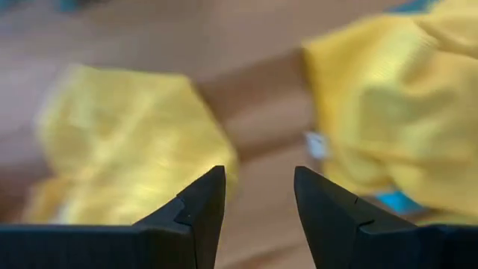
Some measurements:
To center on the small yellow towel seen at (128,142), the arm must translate left.
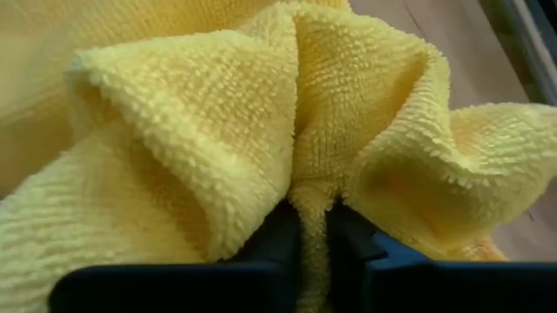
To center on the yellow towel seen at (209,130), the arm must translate left.
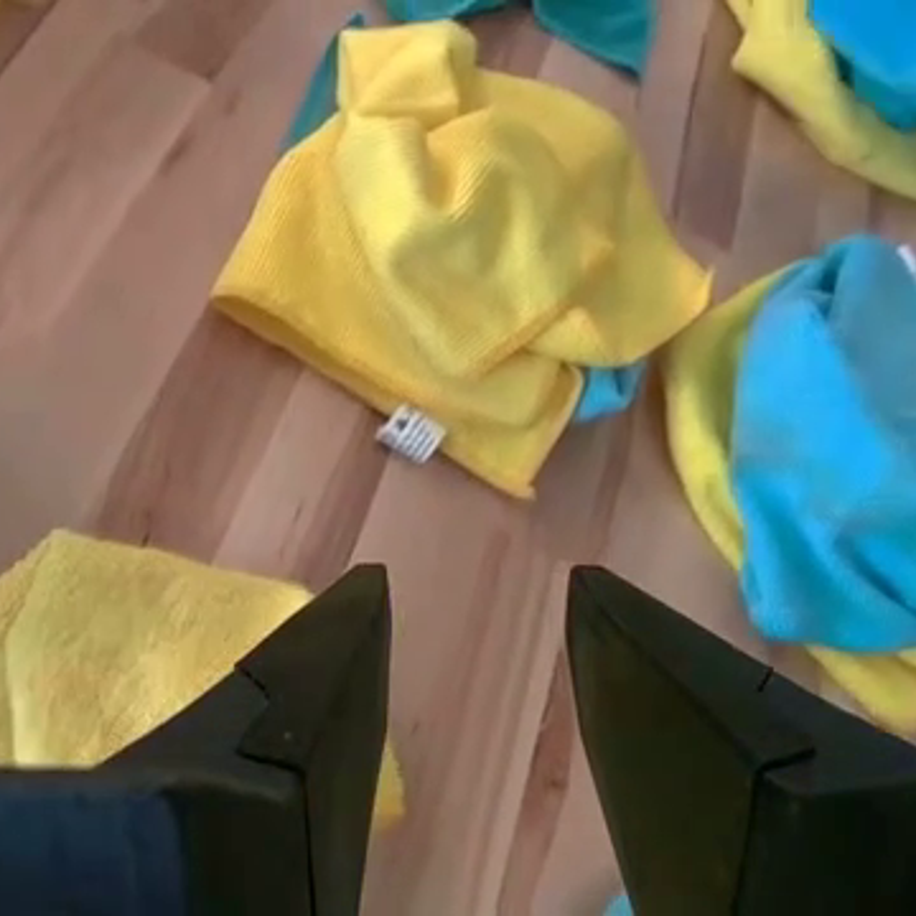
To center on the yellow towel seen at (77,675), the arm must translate left.
